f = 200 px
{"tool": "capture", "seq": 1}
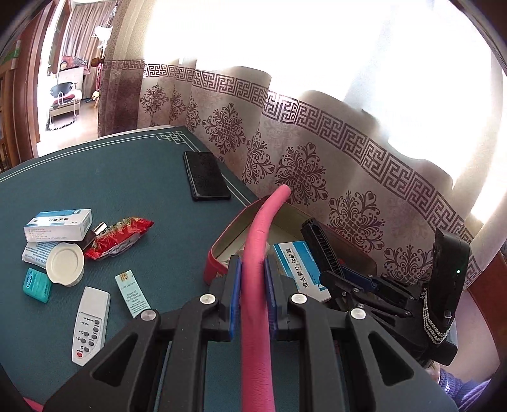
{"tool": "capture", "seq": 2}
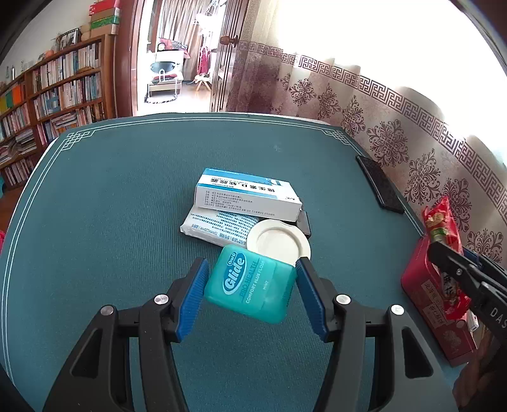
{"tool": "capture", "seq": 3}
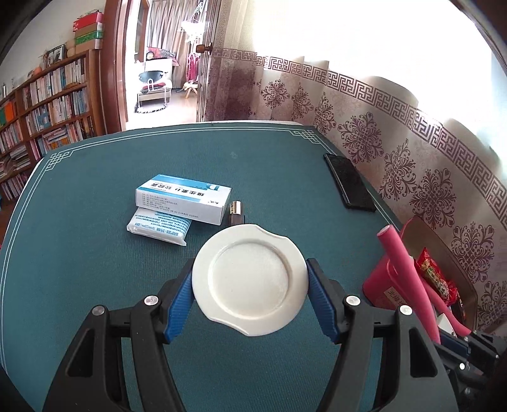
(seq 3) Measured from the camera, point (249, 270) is 10.2 cm away.
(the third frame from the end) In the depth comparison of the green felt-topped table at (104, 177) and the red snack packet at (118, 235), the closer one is the red snack packet.
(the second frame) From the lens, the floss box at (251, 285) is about 10.4 cm away.
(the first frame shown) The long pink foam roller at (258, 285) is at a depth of 10.6 cm.
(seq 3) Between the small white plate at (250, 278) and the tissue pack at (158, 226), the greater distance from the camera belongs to the tissue pack.
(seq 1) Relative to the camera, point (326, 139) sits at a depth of 32.1 cm.
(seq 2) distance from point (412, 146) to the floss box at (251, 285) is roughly 50.7 cm
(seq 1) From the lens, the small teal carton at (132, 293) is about 17.6 cm away.
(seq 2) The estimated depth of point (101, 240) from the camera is 16.4 cm.
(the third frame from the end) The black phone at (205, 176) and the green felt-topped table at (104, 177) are 21.7 cm apart.
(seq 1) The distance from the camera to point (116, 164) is 33.6 cm.
